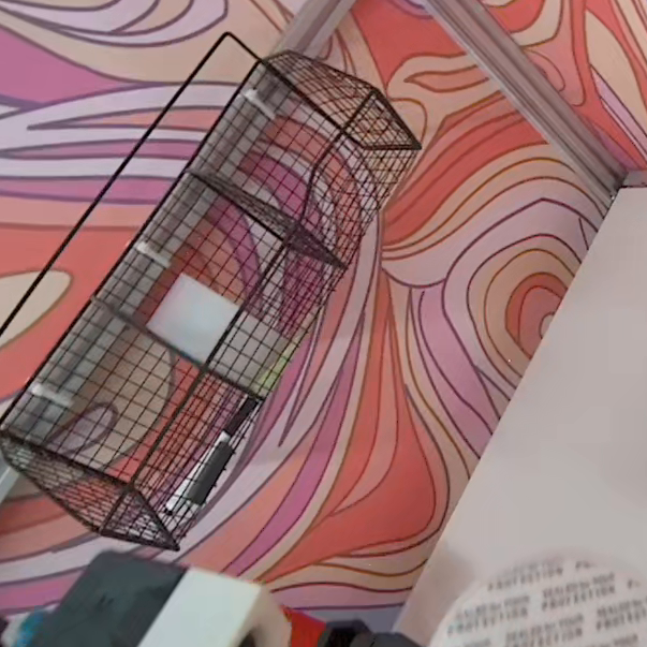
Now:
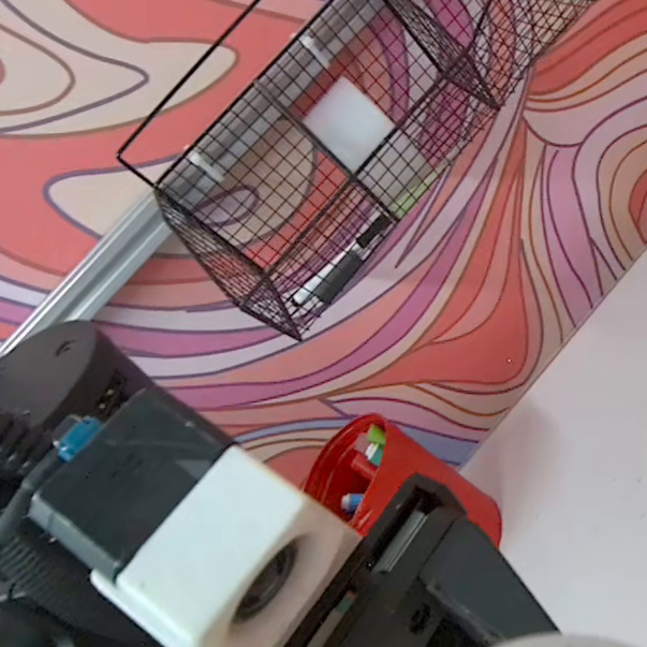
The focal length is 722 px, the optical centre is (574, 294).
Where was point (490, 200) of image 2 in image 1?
[366, 354]
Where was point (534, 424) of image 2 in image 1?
[451, 567]
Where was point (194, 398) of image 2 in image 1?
hidden
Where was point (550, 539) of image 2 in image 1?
out of view
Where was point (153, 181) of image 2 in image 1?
out of view
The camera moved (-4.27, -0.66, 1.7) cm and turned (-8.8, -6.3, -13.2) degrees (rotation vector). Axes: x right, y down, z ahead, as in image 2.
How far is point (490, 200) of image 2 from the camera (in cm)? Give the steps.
In image 1: (366, 354)
Lens distortion: small
Corrected for the turn = (366, 354) rotated by (8.8, 6.3, 13.2) degrees = (453, 205)
Parallax in x = 453 - 490 = -37 px
Pixels from centre = 453 - 574 = -121 px
Depth = (focal length * move right - pixels from centre * move ahead) / parallax = (722 * (-4.27) - (-121) * 1.7) / (-37) = (-3082.94 - (-205.7)) / (-37) = -2877.24 / (-37) = 77.8 cm
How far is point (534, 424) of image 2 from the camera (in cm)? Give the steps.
In image 1: (451, 567)
Lens distortion: small, but non-square pixels can throw off triangulation
Depth ~ 75.4 cm
